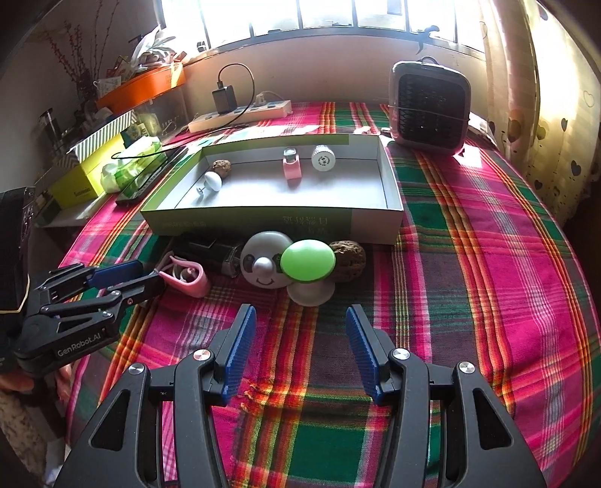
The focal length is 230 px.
**Give an estimate of the distance between the spot at (419, 366) and the spot at (224, 189). Measure in mm. Tell me briefly.**
My estimate is 260 mm.

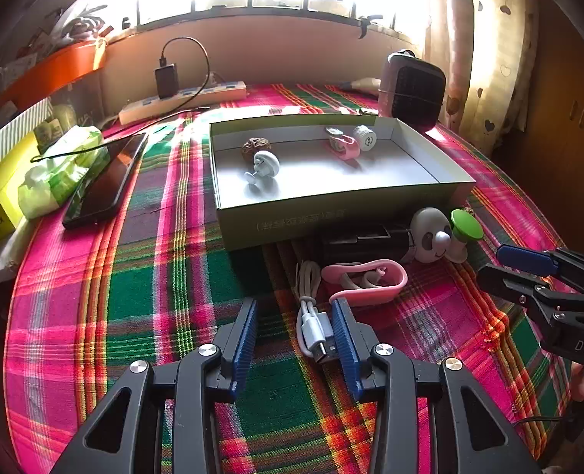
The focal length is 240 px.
**Give an estimate of the distance between the spot at (400, 211) and the spot at (368, 333). Measure in mm. Tell me briefly.**
My estimate is 121 mm.

